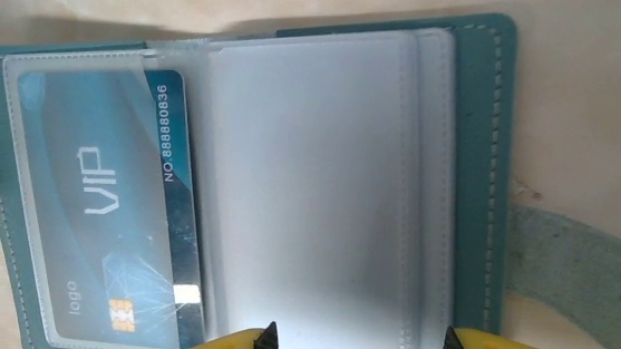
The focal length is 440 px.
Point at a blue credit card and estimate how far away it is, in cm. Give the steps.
Location: (107, 156)
Opposite edges: (99, 72), (122, 345)
Apparent size = √((122 - 99)² + (345 - 72)²) = 274 px
Real size ≈ 8.5 cm
Distance = focal length · real size / apparent size = 440 · 8.5 / 274 = 13.6 cm
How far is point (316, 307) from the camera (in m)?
0.12
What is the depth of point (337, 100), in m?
0.10
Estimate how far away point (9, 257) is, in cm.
14.4
